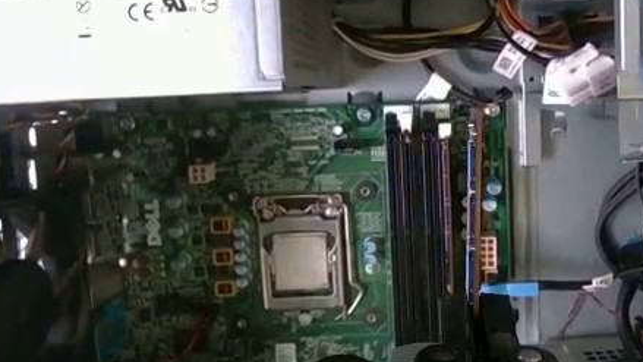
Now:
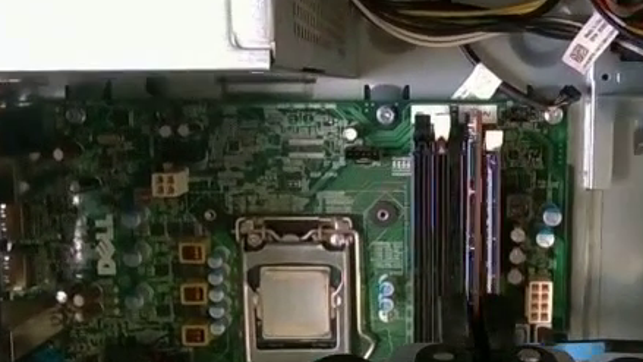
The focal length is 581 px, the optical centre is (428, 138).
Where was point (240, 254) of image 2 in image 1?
[257, 225]
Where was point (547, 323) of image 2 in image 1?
[493, 269]
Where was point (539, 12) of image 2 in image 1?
[479, 31]
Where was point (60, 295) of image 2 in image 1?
[121, 261]
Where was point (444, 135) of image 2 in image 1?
[408, 128]
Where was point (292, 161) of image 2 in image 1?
[294, 153]
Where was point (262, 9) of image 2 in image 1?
[277, 56]
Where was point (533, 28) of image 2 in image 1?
[474, 45]
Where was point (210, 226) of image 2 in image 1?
[233, 205]
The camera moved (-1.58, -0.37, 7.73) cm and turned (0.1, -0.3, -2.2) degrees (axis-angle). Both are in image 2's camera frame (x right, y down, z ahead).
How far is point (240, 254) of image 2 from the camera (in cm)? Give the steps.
Match in image 1: (257, 225)
Lens distortion: small
Without the rotation = (257, 225) rotated by (-0.1, 0.3, 2.2) degrees = (257, 219)
Shift in y = 219 - 254 = -35 px
Pixels from centre = 219 - 138 = 81 px
Depth = (focal length · move down - pixels from centre · move ahead) / shift = (581 · (-0.37) - 81 · 7.73) / (-35) = (-214.97 - 626.13) / (-35) = -841.1 / (-35) = 24.0 cm
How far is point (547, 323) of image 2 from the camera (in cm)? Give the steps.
Match in image 1: (493, 269)
Lens distortion: small
Without the rotation = (493, 269) rotated by (-0.1, 0.3, 2.2) degrees = (491, 273)
Shift in x = 491 - 547 = -56 px
Pixels from centre = 491 - 428 = 63 px
Depth = (focal length · move right - pixels from centre · move ahead) / shift = (581 · (-1.58) - 63 · 7.73) / (-56) = (-917.98 - 486.99) / (-56) = -1404.97 / (-56) = 25.1 cm
